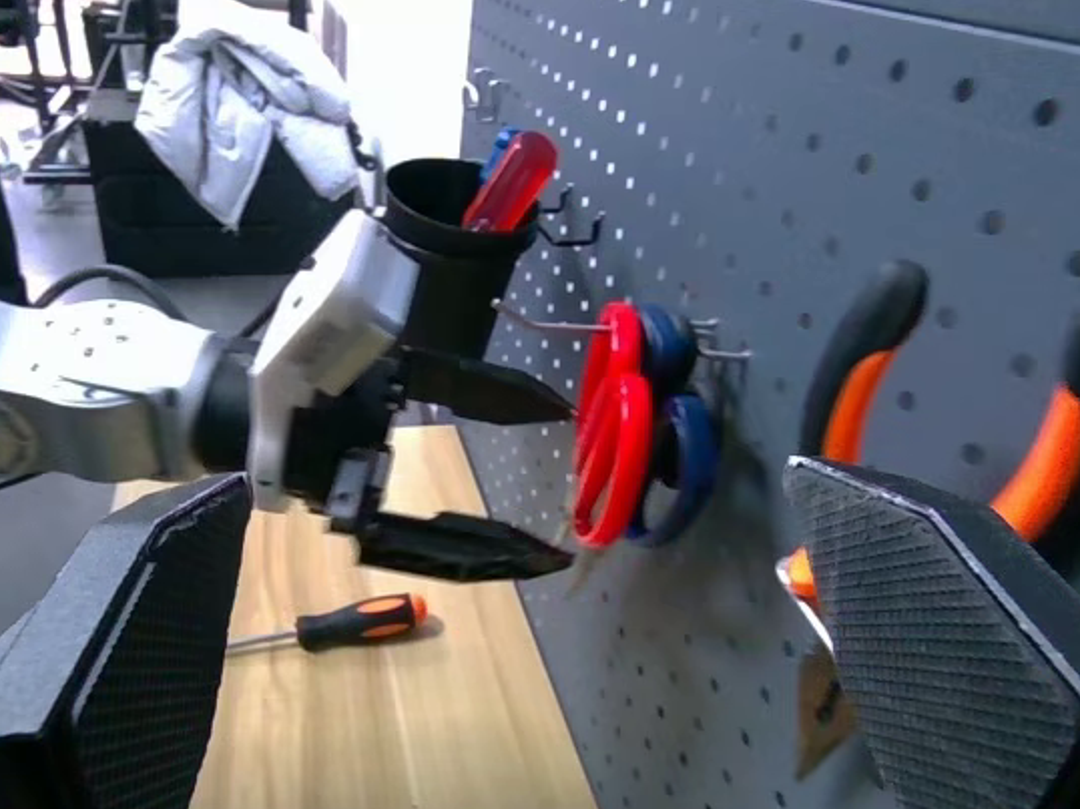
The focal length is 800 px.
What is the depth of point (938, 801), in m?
0.076
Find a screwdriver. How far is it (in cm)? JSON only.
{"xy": [382, 617], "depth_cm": 51.6}
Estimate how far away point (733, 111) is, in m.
0.286
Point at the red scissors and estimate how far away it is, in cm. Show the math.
Position in the image: (613, 422)
Endpoints: (605, 544), (625, 304)
Apparent span = √((625 − 605)² + (544 − 304)²) = 241 px
Physical span ≈ 8.8 cm
Distance from the camera = focal length × physical span / apparent span = 800 × 8.8 / 241 = 29.2 cm
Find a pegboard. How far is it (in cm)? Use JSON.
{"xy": [777, 129], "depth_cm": 26.3}
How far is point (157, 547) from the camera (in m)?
0.075
